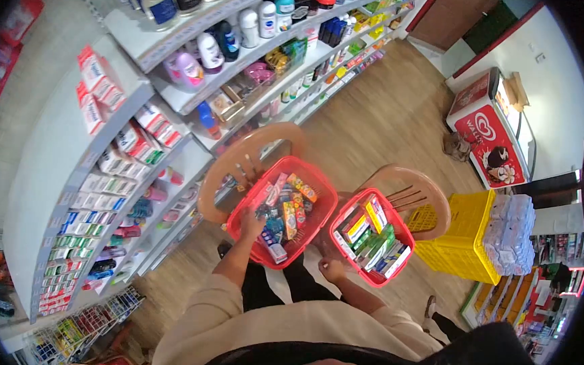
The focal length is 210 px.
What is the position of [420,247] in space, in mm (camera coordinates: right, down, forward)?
(979, 485, 1299)

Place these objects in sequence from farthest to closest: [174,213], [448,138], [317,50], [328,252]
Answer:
[448,138], [328,252], [174,213], [317,50]

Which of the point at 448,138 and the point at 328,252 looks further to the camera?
the point at 448,138

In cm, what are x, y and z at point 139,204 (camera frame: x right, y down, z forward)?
(-49.8, 7.0, 54.8)

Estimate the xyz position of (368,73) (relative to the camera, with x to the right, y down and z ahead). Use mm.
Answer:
(690, -965, 1579)

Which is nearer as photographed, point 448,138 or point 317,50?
point 317,50

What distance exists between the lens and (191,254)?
124.3 centimetres

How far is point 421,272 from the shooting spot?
1.34 metres

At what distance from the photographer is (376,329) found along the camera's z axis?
0.24m

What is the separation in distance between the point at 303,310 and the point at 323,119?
1380mm

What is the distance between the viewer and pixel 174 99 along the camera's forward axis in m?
0.36

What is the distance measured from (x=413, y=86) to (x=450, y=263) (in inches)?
63.42

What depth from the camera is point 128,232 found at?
547 mm

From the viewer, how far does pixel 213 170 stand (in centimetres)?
55.9

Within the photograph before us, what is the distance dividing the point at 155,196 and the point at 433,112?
2307 mm

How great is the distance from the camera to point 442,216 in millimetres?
636

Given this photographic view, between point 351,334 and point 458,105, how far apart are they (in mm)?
2330

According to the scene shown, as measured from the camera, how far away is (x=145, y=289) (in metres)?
1.15

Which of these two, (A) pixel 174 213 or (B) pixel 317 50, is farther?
(A) pixel 174 213

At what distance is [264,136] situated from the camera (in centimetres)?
62.1

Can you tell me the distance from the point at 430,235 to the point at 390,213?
22.5 centimetres

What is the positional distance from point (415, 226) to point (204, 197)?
1.45m

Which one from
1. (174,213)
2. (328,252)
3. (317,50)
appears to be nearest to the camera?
(317,50)
